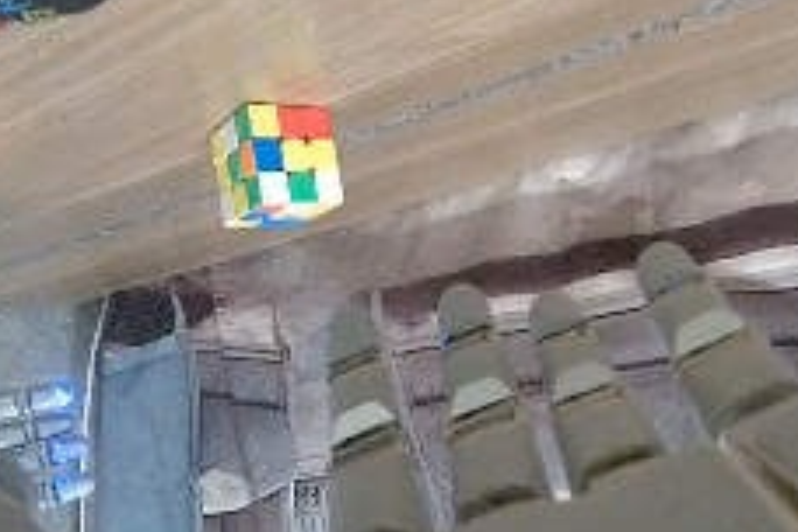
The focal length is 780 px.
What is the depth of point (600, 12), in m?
0.409
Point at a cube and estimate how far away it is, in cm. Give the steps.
Position in the image: (274, 162)
Opposite edges: (217, 173), (335, 156)
Apparent size = √((335 - 217)² + (173 - 156)²) = 119 px
Physical size ≈ 7.1 cm
Depth = focal length · physical size / apparent size = 780 · 7.1 / 119 = 46.5 cm
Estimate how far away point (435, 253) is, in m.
0.802
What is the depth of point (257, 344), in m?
0.958
